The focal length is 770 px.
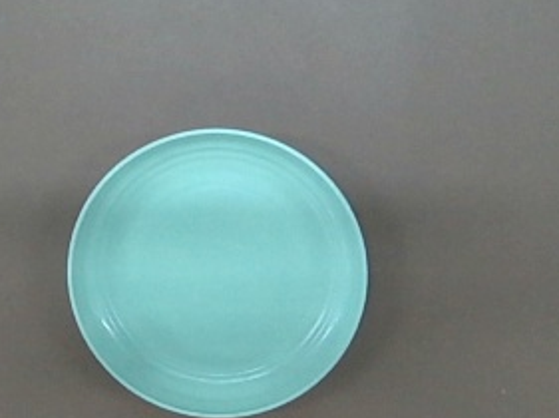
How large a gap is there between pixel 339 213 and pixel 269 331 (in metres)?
0.097

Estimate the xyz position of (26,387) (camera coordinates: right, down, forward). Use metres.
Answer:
(-0.183, 0.129, 0.538)

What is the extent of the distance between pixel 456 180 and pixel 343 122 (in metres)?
0.085

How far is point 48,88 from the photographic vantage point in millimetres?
504

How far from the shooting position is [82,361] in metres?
0.537

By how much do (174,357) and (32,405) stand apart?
0.113 meters

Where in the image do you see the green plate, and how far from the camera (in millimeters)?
(217, 273), 526 millimeters

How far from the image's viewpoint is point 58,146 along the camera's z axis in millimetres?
510

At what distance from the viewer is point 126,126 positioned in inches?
20.08

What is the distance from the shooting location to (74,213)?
1.702 feet

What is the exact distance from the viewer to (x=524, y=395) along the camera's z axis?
55.4 cm

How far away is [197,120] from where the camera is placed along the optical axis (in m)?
0.512

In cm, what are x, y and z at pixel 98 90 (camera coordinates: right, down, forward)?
(-12.0, -7.8, 50.5)

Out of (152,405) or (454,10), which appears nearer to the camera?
(454,10)

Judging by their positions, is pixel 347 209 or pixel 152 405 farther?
pixel 152 405

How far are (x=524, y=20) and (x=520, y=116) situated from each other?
60mm

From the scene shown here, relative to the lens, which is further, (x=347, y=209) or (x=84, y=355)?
(x=84, y=355)

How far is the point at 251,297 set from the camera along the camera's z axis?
52.9 cm
